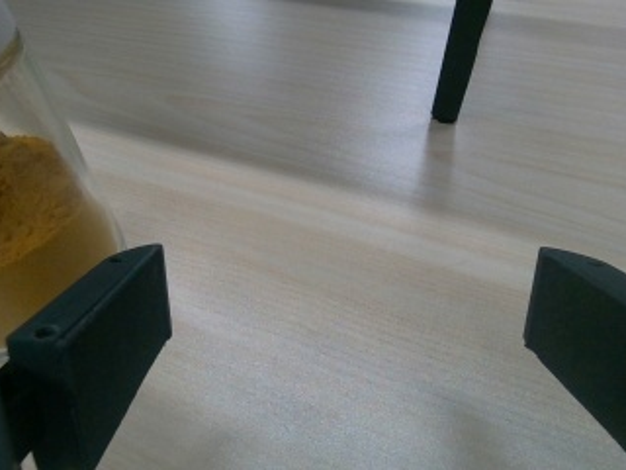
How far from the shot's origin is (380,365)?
156mm

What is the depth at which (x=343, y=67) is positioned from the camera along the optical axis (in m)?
0.296

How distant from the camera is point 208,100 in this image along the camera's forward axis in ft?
0.885

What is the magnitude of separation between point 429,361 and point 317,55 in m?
0.237

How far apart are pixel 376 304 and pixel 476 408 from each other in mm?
51

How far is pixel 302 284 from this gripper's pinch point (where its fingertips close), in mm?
68

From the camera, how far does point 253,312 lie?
17.0 centimetres

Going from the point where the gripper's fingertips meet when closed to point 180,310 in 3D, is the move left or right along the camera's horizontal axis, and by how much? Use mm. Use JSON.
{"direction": "left", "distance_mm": 61}

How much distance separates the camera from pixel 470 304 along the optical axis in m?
0.172

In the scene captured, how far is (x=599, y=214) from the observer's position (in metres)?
0.203

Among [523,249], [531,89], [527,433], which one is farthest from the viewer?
[531,89]

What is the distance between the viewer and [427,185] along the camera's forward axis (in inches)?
8.56

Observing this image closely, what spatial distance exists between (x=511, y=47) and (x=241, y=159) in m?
0.225

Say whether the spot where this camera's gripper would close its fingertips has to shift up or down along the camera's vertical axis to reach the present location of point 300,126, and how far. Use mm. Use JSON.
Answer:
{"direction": "up", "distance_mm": 71}

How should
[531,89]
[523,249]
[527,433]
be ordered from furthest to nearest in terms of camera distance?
[531,89]
[523,249]
[527,433]

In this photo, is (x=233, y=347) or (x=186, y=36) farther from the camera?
(x=186, y=36)

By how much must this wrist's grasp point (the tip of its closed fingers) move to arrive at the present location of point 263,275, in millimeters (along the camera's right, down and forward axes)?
(-28, 11, 69)

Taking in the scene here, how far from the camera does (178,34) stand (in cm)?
33.7

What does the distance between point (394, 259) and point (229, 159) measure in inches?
4.17

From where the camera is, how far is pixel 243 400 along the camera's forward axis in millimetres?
147

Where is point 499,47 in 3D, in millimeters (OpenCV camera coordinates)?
(138, -138, 315)

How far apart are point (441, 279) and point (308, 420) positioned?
0.080 meters

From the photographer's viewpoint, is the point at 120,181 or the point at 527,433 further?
the point at 120,181

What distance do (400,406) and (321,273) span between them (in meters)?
0.062

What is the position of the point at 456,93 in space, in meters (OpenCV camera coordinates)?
(0.079, -0.079, 0.236)

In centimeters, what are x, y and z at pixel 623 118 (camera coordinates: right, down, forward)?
(18.4, -6.9, 25.3)

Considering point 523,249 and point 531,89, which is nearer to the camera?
point 523,249
